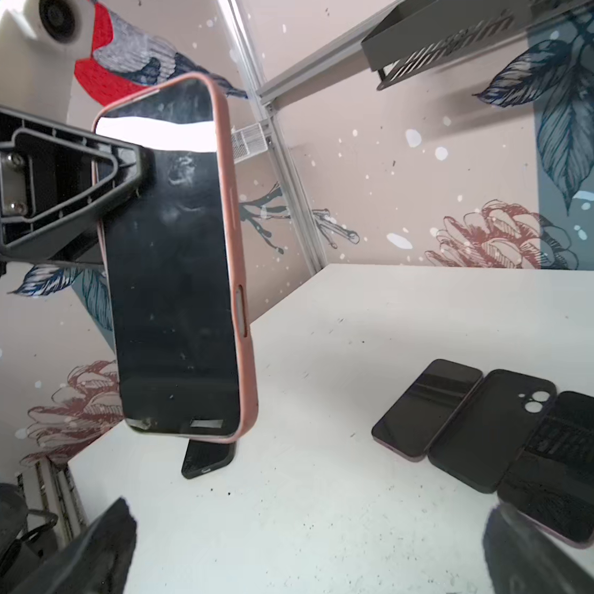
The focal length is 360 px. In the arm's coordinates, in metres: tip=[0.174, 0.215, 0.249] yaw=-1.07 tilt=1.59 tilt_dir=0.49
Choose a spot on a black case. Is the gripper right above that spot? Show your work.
Black case: at (493, 428)
Spot straight below the gripper: below the image
Error right in the image ≈ 0.129 m
Error up in the image ≈ 0.228 m
Image right, in the arm's axes = (cos(yaw), sin(yaw)) = (cos(-1.07), sin(-1.07)) = (0.480, -0.877)
Image up, in the arm's axes = (-sin(yaw), cos(yaw)) = (0.877, 0.480)
Move = error right * image right + error up * image up = 0.129 * (0.480, -0.877) + 0.228 * (0.877, 0.480) = (0.262, -0.004) m
Goal = tip + move = (0.174, 0.215) + (0.262, -0.004) = (0.436, 0.211) m
Distance to move = sqrt(0.262^2 + (-0.004)^2) = 0.262 m
Lined up (within 0.02 m)? 0.262 >= 0.02, so no
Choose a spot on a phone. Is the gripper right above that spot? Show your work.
Phone: at (426, 408)
Spot straight below the gripper: below the image
Error right in the image ≈ 0.074 m
Error up in the image ≈ 0.279 m
Image right, in the arm's axes = (cos(yaw), sin(yaw)) = (cos(-1.07), sin(-1.07)) = (0.480, -0.877)
Image up, in the arm's axes = (-sin(yaw), cos(yaw)) = (0.877, 0.480)
Move = error right * image right + error up * image up = 0.074 * (0.480, -0.877) + 0.279 * (0.877, 0.480) = (0.280, 0.069) m
Goal = tip + move = (0.174, 0.215) + (0.280, 0.069) = (0.454, 0.284) m
Distance to move = sqrt(0.280^2 + 0.069^2) = 0.288 m
Lined up (within 0.02 m)? 0.288 >= 0.02, so no
